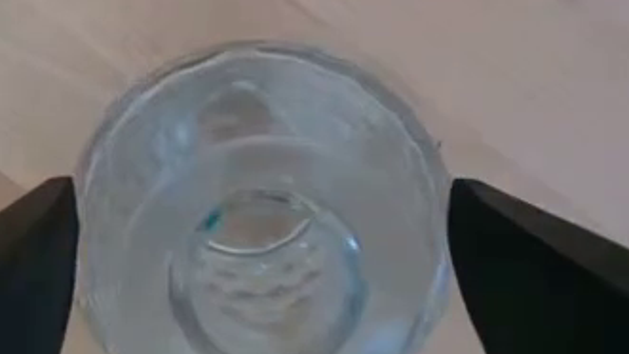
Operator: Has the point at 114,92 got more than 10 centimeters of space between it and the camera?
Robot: Yes.
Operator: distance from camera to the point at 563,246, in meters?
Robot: 0.086 meters.
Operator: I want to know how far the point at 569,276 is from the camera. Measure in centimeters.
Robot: 8.3 centimeters.
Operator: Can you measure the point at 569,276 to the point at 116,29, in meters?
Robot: 0.144 meters.
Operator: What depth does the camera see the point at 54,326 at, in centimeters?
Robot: 9.0 centimeters.
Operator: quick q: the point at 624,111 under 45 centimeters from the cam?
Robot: Yes.
